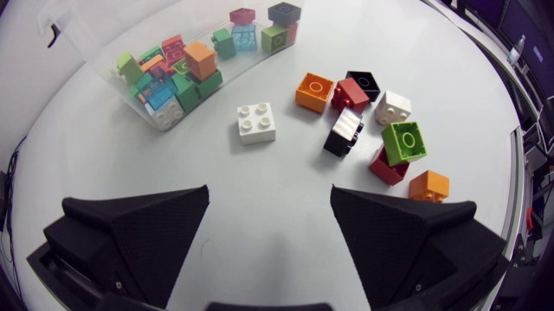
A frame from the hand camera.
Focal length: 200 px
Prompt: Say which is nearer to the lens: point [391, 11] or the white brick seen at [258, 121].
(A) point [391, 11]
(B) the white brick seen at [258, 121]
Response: (B)

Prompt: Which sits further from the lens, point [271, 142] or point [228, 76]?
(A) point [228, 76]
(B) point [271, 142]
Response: (A)

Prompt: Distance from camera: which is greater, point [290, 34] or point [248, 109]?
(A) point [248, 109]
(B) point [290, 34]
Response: (B)

